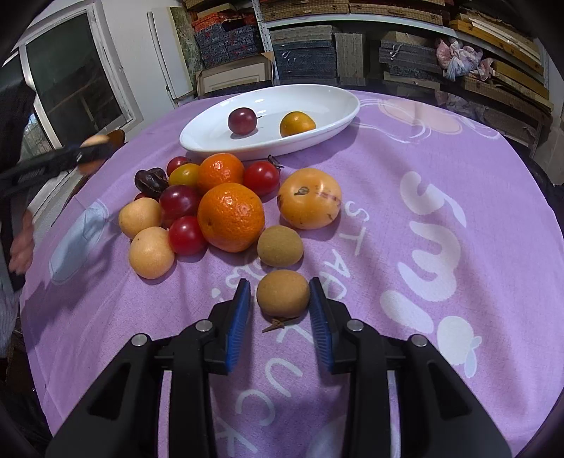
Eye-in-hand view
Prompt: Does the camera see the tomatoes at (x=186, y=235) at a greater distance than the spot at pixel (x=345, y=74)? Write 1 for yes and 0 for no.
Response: 0

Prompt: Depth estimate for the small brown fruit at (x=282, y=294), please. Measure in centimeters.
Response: 11 cm

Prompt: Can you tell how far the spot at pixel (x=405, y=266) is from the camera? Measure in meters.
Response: 0.12 m

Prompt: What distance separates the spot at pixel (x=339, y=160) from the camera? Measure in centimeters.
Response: 21 cm

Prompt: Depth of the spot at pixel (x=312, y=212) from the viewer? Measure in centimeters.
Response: 14 cm

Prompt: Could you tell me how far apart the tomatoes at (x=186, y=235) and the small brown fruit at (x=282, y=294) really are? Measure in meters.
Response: 0.08 m

